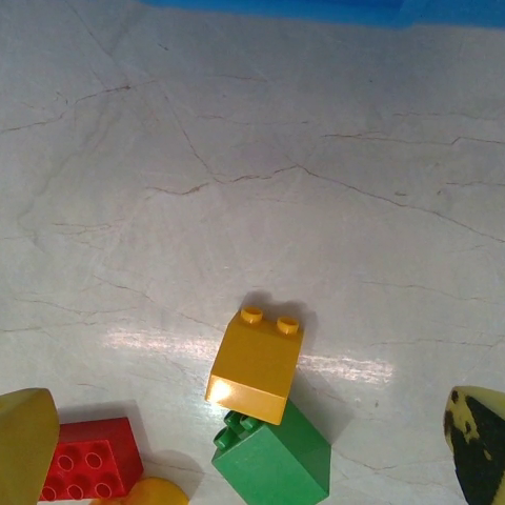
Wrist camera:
Picture a shutter sliding down over the image from the top. Which gets covered first: the yellow lego at [257, 363] or the green lego at [275, 458]?

the yellow lego

In a y-up frame laid over the photo, is the y component of the offset vector from the yellow lego at [257, 363] toward the green lego at [275, 458] positive or negative?

negative

